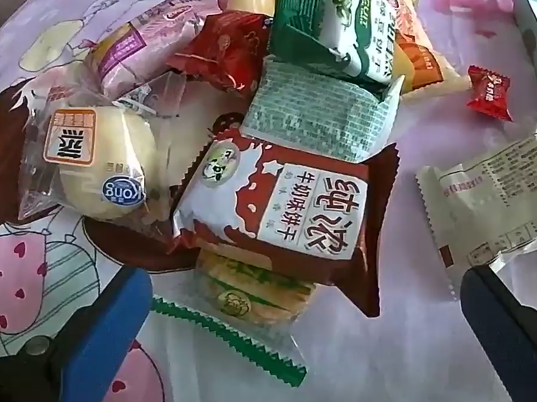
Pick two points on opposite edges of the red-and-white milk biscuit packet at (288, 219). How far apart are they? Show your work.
True span: about 7.0 cm
Opposite edges: (175, 205), (380, 231)
Span in the image = sqrt((380 - 175)^2 + (231 - 205)^2) = 207 px
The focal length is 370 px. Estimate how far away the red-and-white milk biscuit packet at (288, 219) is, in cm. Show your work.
Distance from the camera = focal length * true span / span in the image = 370 * 7.0 / 207 = 12.5 cm
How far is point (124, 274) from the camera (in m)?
0.093
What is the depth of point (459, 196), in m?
0.150
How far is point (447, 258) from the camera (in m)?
0.148
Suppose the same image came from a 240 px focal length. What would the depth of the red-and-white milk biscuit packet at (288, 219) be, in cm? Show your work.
Distance from the camera = focal length * true span / span in the image = 240 * 7.0 / 207 = 8.1 cm
